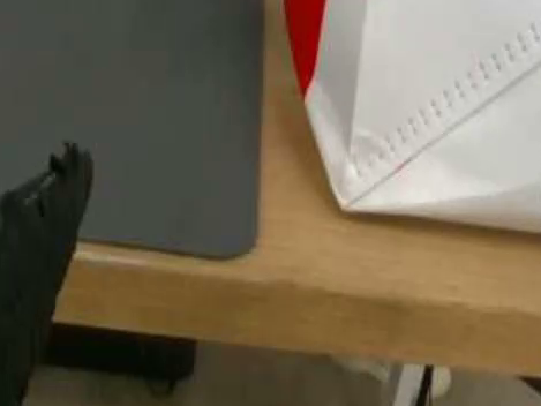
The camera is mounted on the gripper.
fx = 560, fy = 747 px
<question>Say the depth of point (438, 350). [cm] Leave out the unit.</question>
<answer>19.6</answer>
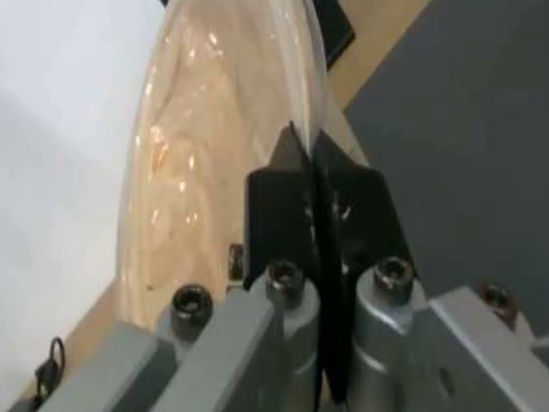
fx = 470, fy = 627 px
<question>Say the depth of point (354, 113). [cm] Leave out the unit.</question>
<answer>46.1</answer>
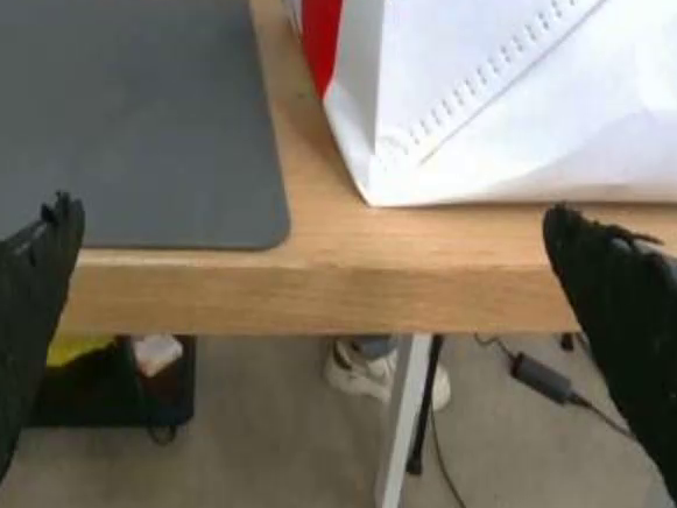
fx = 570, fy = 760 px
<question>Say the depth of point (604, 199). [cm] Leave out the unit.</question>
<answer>23.9</answer>
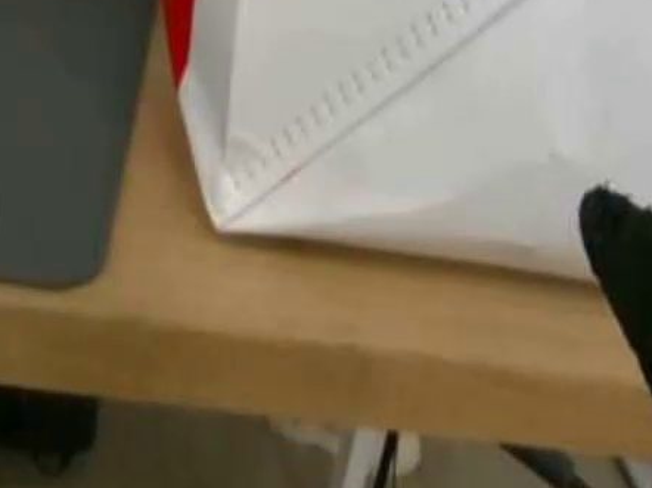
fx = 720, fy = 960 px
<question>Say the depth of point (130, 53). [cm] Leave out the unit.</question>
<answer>33.3</answer>
